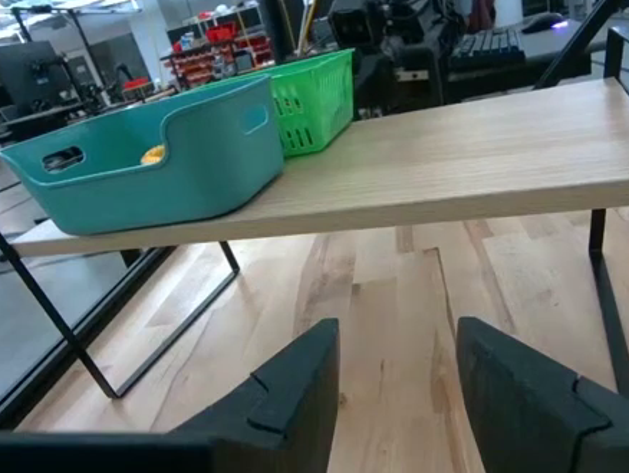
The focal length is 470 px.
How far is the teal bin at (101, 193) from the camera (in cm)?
30.2
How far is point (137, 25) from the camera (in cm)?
327.6
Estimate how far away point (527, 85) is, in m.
0.991
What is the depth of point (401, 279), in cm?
42.9
